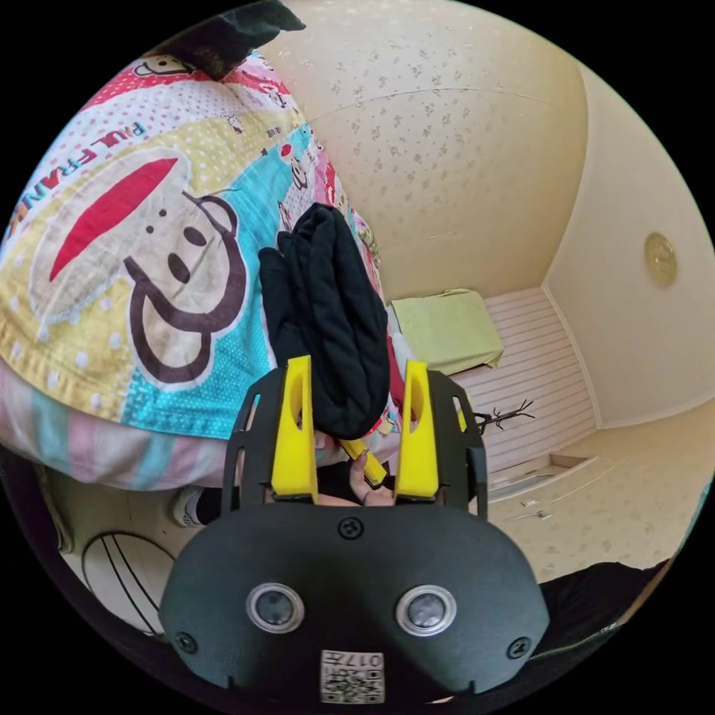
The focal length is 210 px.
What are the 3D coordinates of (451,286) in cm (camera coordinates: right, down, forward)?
(89.6, -78.1, 184.0)

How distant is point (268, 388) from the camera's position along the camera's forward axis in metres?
0.10

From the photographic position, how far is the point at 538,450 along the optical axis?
1403 millimetres

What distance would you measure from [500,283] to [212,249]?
248.6cm

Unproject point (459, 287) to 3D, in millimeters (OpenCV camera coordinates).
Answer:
(999, -785, 1866)

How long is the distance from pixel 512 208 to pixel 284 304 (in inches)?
77.04

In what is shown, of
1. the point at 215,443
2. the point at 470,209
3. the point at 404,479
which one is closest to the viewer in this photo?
the point at 404,479

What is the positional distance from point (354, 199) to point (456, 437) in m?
1.46

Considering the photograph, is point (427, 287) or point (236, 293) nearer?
point (236, 293)

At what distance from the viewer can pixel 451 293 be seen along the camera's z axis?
1.86 metres

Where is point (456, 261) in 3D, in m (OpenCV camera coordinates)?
(0.842, -0.914, 1.584)

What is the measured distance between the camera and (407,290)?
71.87 inches

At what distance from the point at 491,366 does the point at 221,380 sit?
217.0cm

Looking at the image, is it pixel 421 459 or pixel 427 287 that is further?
pixel 427 287

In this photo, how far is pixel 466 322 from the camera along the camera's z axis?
1775mm

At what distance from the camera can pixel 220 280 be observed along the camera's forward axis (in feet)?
0.45

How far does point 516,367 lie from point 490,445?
804mm

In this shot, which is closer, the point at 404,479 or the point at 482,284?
the point at 404,479

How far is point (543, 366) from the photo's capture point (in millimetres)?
1628

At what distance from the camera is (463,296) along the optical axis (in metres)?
1.85

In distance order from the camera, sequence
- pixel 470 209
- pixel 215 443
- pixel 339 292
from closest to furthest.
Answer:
pixel 215 443
pixel 339 292
pixel 470 209

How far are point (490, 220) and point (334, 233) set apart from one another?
1.79m

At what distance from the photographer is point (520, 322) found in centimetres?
184.5
